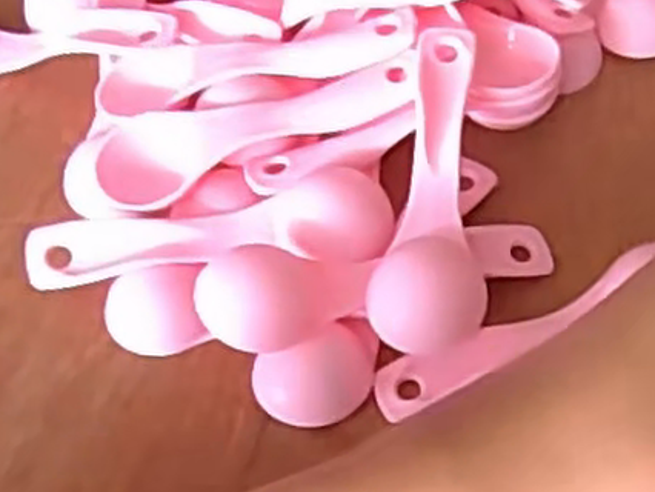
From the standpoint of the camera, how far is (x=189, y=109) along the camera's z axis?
37.3cm

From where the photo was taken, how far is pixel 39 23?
0.425m

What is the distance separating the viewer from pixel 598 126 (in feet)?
1.235

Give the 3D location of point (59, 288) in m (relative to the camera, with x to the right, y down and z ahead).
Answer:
(-0.083, 0.013, 0.353)

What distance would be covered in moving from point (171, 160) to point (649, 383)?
0.212 metres

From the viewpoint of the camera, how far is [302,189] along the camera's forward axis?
353mm

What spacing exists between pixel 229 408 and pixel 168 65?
12.8 centimetres

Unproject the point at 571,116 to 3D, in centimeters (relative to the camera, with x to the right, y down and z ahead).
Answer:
(8.8, -4.7, 38.0)

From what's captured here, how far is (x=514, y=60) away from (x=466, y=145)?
1.35 inches

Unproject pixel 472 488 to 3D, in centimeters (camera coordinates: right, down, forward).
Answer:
(2.5, 4.1, 18.0)

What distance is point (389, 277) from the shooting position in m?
0.328

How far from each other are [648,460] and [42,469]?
0.207 metres

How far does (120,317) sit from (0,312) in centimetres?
4.2

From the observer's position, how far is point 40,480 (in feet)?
1.077

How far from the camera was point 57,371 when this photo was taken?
0.349 m

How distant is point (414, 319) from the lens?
0.325 metres

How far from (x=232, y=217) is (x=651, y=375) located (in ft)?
0.634

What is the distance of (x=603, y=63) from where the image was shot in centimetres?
39.2
